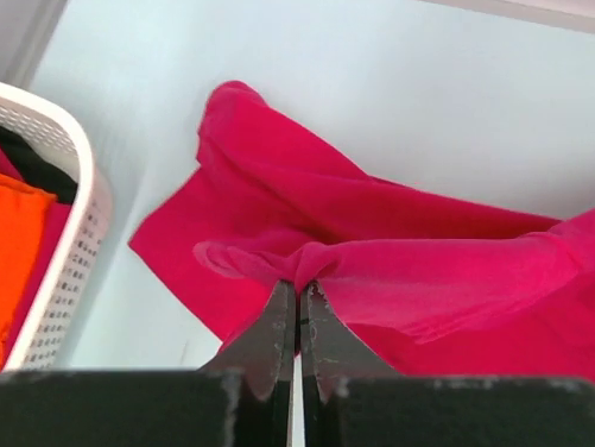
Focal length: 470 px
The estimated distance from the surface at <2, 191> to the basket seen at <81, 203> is 6.7 cm.
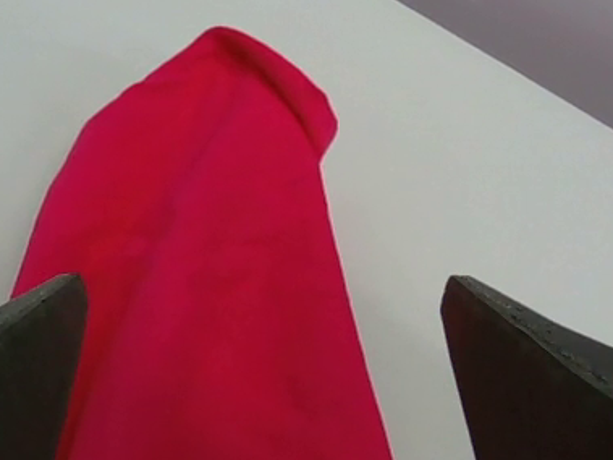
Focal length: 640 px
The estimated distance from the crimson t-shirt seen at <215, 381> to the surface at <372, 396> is 6.4 cm.
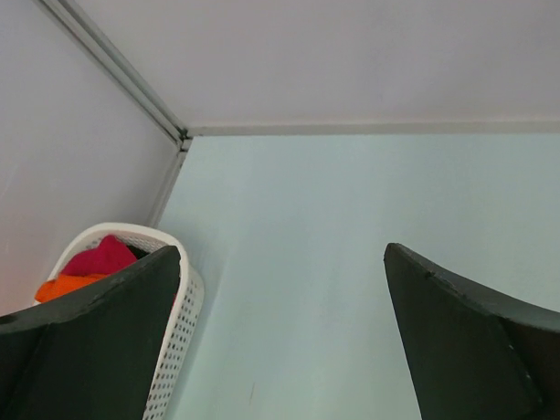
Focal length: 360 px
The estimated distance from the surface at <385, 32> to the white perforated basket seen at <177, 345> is 45.2 cm.
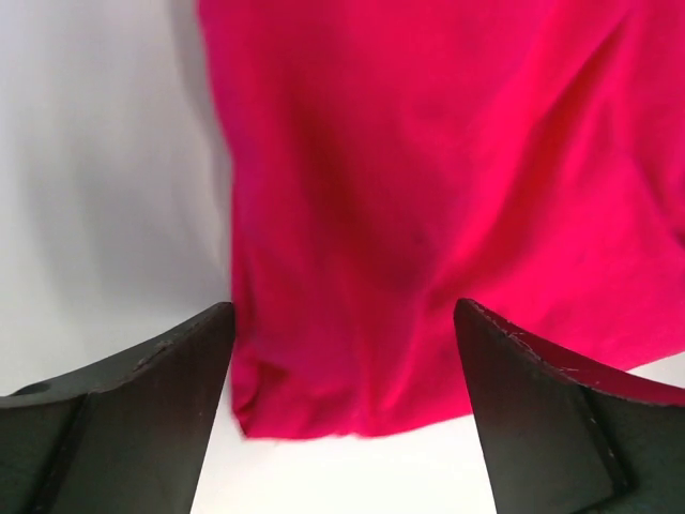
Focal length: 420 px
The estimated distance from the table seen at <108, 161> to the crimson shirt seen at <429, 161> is 10.5 cm.
